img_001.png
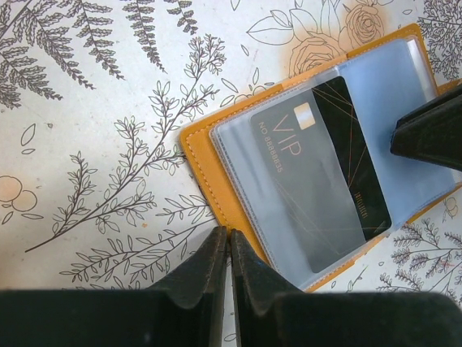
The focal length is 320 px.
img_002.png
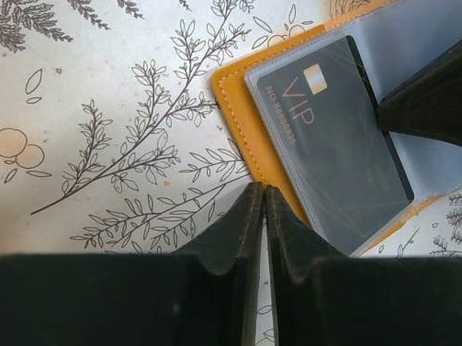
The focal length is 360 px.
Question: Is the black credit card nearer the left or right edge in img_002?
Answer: right

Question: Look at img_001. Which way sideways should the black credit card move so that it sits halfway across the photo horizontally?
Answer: left

